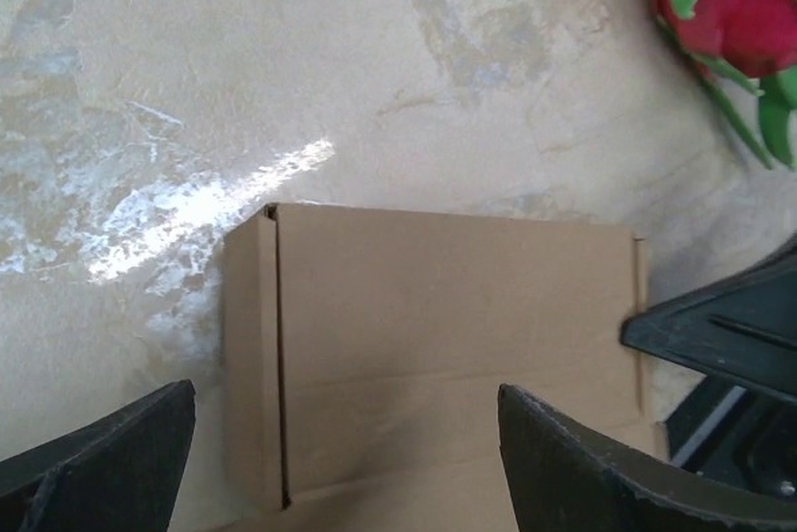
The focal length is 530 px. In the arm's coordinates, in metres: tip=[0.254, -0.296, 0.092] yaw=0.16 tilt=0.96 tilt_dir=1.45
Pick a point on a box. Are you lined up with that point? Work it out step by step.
Box: pixel (378, 326)
Spot straight below the gripper: (320, 388)
Gap right in the picture ≈ 0.020 m
Gap up in the picture ≈ 0.020 m
Picture right, in the arm's axes = (cos(yaw), sin(yaw)) = (cos(0.16), sin(0.16)) = (0.987, 0.159)
Picture up, in the arm's axes = (-sin(yaw), cos(yaw)) = (-0.159, 0.987)
Move = gap right · picture right + gap up · picture up = 0.020 · (0.987, 0.159) + 0.020 · (-0.159, 0.987) = (0.017, 0.023) m
Goal = tip + move = (0.254, -0.296) + (0.017, 0.023) = (0.271, -0.273) m
Distance to move = √(0.017² + 0.023²) = 0.029 m
Lined up (within 0.02 m)? 0.029 ≥ 0.02, so no
